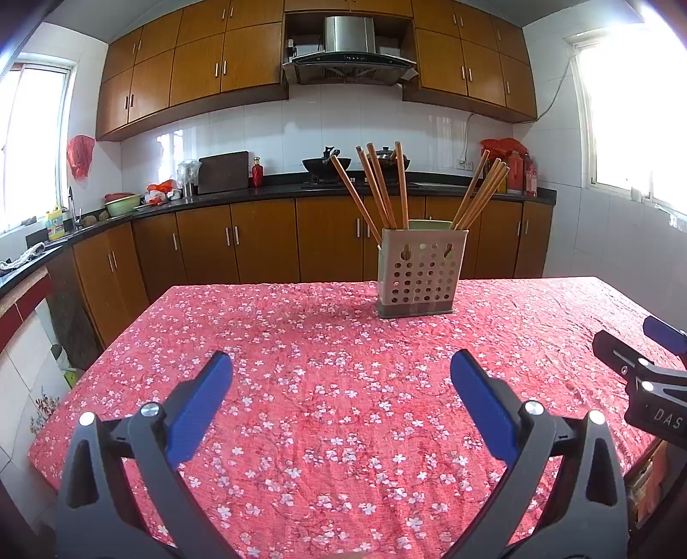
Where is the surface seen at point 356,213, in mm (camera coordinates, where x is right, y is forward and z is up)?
(77, 1477, 387)

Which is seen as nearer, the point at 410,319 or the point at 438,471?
the point at 438,471

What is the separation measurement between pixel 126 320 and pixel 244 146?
1519mm

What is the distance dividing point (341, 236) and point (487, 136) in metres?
1.700

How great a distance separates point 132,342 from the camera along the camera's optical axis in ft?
1.066

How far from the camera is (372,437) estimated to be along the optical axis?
0.215 m

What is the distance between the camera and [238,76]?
1237 mm

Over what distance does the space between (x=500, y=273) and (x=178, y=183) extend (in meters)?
2.592

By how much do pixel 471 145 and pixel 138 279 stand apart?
9.278 feet

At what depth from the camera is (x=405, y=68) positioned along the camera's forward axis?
4.222 feet

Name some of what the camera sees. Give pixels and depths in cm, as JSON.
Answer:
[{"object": "utensil holder", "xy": [418, 275], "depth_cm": 39.5}, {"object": "worktop", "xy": [300, 344], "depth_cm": 35.8}]

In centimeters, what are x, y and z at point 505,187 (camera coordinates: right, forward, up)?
(133.1, 176.3, 76.4)

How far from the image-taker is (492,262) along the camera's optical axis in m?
1.679

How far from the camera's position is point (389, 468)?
183 millimetres

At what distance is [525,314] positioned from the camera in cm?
40.6

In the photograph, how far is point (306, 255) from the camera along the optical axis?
1.546 metres

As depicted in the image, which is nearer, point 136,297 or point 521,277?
point 136,297

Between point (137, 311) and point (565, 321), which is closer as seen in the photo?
point (565, 321)
